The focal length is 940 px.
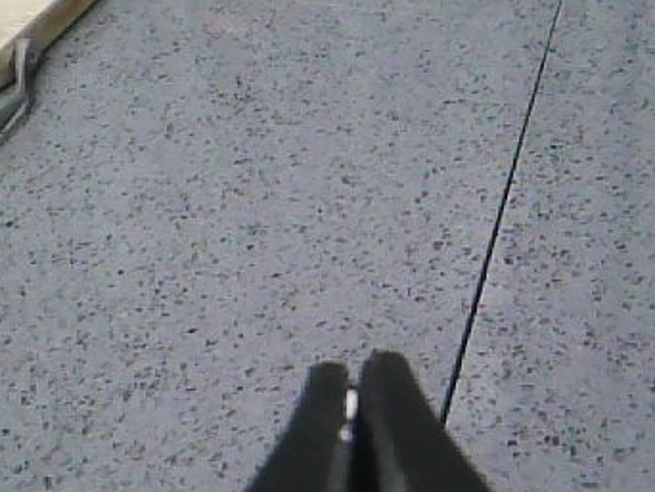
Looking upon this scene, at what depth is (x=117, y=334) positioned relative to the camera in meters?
0.299

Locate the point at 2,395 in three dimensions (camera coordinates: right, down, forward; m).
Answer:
(-0.095, 0.044, 0.286)

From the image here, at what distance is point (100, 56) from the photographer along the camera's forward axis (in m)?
0.410

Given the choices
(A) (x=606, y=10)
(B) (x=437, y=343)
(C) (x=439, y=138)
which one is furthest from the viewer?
(A) (x=606, y=10)

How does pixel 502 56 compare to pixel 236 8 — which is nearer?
pixel 502 56

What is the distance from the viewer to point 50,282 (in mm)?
317

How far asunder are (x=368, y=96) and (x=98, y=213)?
0.378 feet

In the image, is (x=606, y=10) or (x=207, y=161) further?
(x=606, y=10)

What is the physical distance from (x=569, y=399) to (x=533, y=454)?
0.021 meters

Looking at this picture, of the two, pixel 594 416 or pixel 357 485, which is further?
pixel 594 416

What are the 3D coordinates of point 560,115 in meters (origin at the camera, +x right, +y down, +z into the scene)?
(0.089, -0.050, 0.357)

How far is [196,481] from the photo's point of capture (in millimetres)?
260

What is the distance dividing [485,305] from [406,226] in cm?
4.3

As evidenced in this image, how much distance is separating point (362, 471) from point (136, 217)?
0.257 m

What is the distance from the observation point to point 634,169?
0.332 metres

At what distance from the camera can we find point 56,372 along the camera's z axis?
29.0cm

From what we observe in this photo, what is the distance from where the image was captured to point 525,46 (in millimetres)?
390

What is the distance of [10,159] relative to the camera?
1.193ft

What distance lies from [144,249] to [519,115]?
15.0 centimetres

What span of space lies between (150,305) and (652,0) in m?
0.258

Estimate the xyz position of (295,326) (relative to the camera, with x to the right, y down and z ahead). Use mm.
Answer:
(-10, 25, 294)

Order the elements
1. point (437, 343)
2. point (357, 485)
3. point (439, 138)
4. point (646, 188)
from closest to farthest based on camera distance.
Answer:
1. point (357, 485)
2. point (437, 343)
3. point (646, 188)
4. point (439, 138)

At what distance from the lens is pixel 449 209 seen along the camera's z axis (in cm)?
32.5
